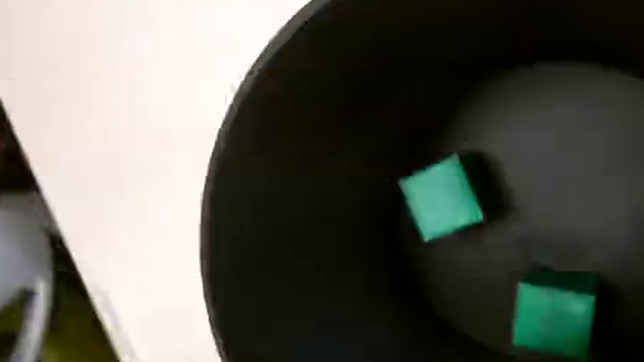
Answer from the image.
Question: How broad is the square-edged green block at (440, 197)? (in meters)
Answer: Roughly 0.024 m.

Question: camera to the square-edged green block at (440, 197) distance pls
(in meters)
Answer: Roughly 0.185 m.

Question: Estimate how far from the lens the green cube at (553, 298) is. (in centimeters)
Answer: Roughly 17.4 cm.

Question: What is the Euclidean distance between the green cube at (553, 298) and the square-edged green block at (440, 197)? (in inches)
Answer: Roughly 2.0 in.

